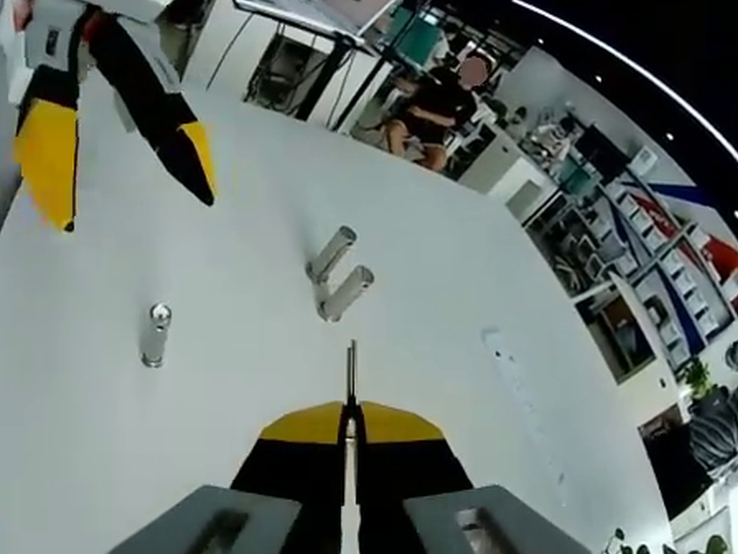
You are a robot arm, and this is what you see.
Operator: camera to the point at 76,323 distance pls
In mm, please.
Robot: Depth: 179 mm.
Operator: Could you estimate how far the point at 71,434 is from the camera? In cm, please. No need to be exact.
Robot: The camera is 14 cm from the point at 71,434.
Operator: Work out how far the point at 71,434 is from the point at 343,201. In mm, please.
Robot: I'd say 426 mm.
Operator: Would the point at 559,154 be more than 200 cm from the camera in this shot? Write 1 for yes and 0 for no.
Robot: 1
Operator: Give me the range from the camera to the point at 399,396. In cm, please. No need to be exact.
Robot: 32 cm, roughly.
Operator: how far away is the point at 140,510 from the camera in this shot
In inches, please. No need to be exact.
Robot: That's 5 in.
